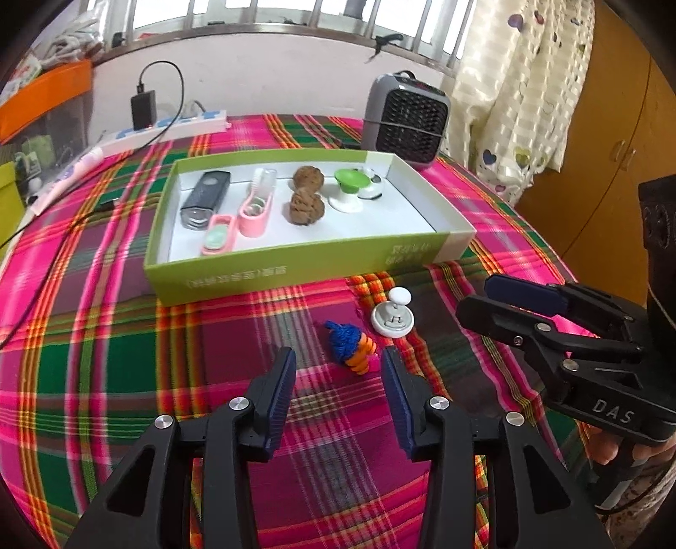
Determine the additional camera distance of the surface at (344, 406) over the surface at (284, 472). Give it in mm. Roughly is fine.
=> It's 27 millimetres farther away.
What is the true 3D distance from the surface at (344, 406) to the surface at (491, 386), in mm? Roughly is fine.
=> The distance is about 102 millimetres.
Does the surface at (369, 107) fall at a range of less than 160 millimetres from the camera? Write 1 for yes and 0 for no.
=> 0
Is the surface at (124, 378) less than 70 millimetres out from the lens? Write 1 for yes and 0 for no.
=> 0
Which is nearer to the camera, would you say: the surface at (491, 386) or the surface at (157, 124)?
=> Closer: the surface at (491, 386)
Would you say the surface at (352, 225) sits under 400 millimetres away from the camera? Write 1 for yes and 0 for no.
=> 1
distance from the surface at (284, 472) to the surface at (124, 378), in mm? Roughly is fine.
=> Roughly 100 millimetres.
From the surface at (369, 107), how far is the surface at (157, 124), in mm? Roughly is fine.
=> Roughly 348 millimetres.
